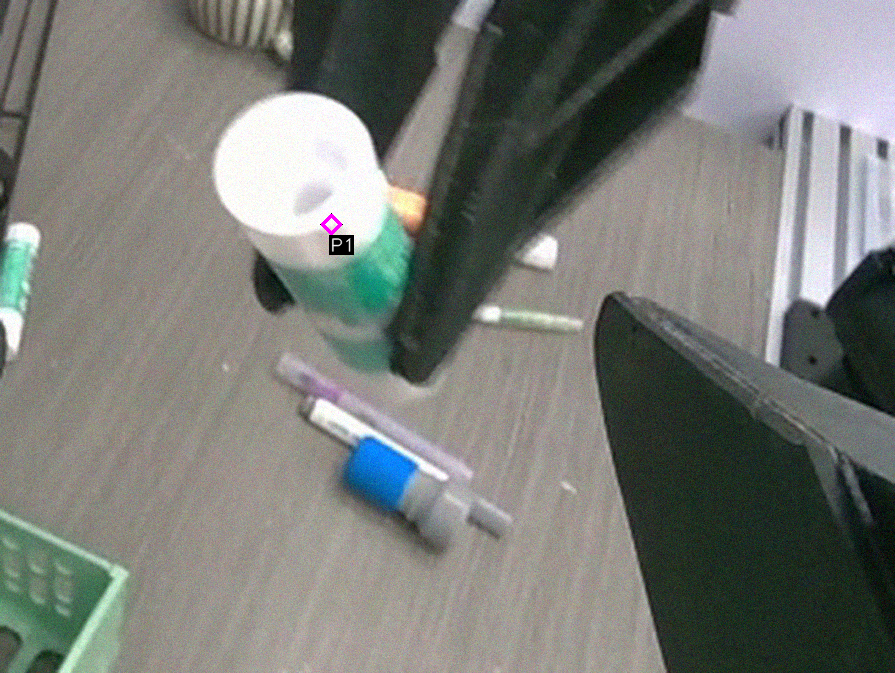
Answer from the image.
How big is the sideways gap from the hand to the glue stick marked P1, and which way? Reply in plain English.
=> The lateral offset of the glue stick marked P1 from the gripper fingertips is 0.5 centimetres right.
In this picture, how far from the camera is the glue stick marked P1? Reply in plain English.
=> From the viewpoint of this photo, the glue stick marked P1 is 13.2 centimetres away.
